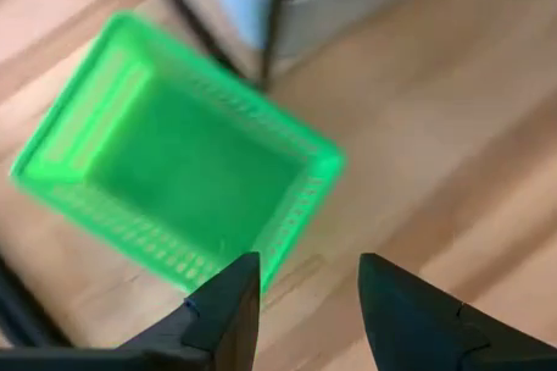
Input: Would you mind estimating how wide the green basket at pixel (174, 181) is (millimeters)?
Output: About 155 mm, judging by the image.
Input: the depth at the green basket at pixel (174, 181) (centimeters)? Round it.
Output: Around 27 cm.
